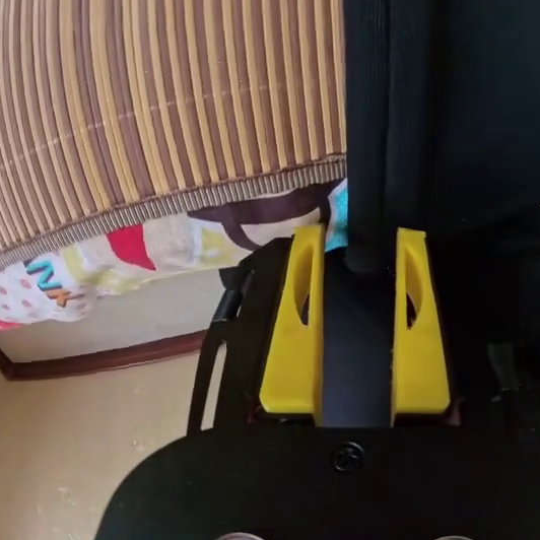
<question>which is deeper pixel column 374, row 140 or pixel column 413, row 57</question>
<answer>pixel column 374, row 140</answer>
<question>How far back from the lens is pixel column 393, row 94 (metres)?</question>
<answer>0.158 m</answer>
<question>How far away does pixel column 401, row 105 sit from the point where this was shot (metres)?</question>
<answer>0.160 m</answer>
